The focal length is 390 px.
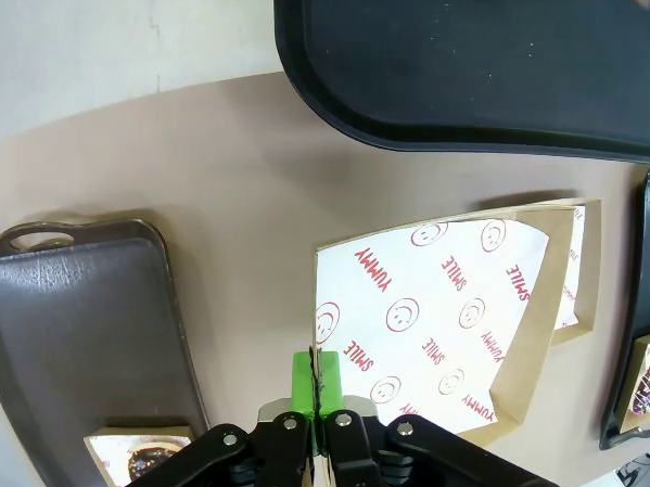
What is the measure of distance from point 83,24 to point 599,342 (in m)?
0.663

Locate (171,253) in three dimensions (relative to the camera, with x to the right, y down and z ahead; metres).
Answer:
(-0.137, 0.008, 0.333)

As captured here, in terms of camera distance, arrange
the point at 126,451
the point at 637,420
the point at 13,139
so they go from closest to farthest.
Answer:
the point at 13,139, the point at 126,451, the point at 637,420

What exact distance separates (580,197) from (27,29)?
1.985 ft

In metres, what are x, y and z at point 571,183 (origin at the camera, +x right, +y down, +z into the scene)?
(0.247, -0.061, 0.337)

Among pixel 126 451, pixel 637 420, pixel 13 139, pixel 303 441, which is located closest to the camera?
pixel 303 441

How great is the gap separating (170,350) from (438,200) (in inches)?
11.27

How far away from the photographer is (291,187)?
32.7 cm

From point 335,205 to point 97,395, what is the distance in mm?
325

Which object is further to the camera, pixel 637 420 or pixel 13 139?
pixel 637 420

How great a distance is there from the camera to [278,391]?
1.199 feet

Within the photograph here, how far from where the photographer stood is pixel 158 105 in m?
0.307

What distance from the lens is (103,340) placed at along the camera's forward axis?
1.124 ft

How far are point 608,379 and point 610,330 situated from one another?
0.251 ft

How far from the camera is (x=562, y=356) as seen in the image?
37.8 cm

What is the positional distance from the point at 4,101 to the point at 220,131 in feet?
0.852

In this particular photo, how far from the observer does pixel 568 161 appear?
0.333 meters

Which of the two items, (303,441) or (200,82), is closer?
(303,441)

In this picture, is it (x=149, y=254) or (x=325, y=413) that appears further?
(x=149, y=254)

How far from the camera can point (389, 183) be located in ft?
1.082

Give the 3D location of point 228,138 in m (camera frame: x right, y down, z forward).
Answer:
(-0.081, -0.089, 0.316)

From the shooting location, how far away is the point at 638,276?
339 millimetres

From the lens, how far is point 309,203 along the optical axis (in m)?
0.330
